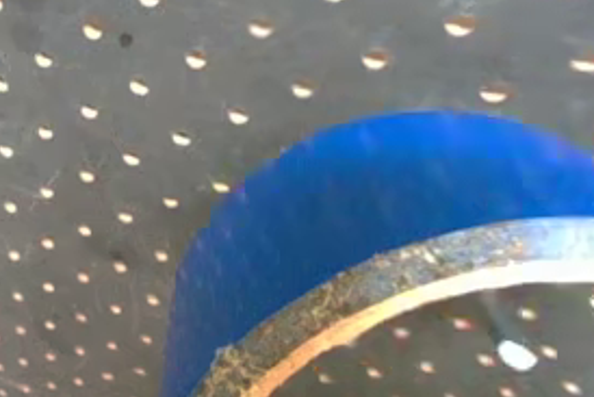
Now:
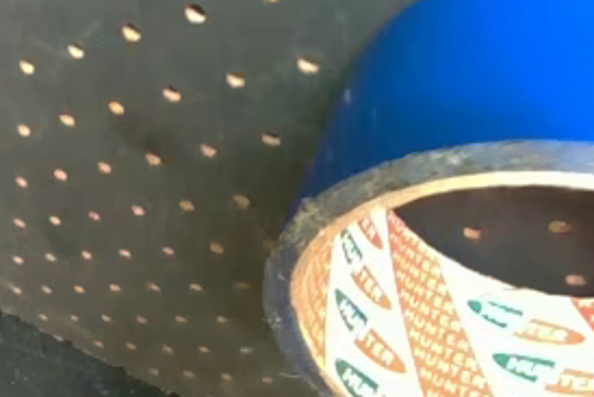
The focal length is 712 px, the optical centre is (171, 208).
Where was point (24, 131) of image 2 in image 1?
[15, 256]
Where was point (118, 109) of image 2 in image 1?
[86, 232]
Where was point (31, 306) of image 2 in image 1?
out of view
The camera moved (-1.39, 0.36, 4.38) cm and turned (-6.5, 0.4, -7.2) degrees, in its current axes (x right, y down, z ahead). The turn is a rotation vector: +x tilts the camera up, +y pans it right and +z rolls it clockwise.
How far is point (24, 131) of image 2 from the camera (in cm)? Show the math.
Same point in image 1: (15, 256)
Lens distortion: small
Corrected for the turn = (15, 256) rotated by (6.5, -0.4, 7.2) degrees = (10, 155)
Disparity in y = 155 - 131 = 24 px
Pixels from centre = 155 - 208 = -53 px
Depth = (focal length × move down - pixels from centre × move ahead) / disparity = (712 × 0.36 - (-53) × 4.38) / 24 = (256.32 - (-232.14)) / 24 = 488.46 / 24 = 20.4 cm
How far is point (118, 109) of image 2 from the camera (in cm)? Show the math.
Same point in image 1: (86, 232)
Lens distortion: small
Corrected for the turn = (86, 232) rotated by (6.5, -0.4, 7.2) degrees = (83, 140)
Disparity in x = 83 - 118 = -35 px
Pixels from centre = 83 - 171 = -88 px
Depth = (focal length × move right - pixels from centre × move ahead) / disparity = (712 × (-1.39) - (-88) × 4.38) / (-35) = (-989.68 - (-385.44)) / (-35) = -604.24 / (-35) = 17.3 cm
